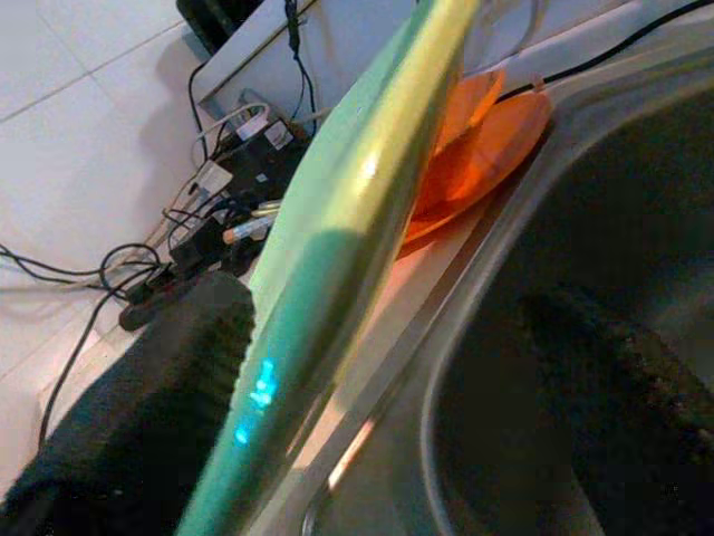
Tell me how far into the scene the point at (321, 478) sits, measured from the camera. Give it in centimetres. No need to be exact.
22 cm
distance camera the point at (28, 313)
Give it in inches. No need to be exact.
26 in
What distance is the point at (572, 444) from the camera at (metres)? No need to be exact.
0.08 m
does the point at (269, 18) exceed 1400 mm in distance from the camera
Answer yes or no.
No
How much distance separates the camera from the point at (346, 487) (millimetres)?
210 mm
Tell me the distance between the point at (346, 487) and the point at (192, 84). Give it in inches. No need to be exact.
31 in
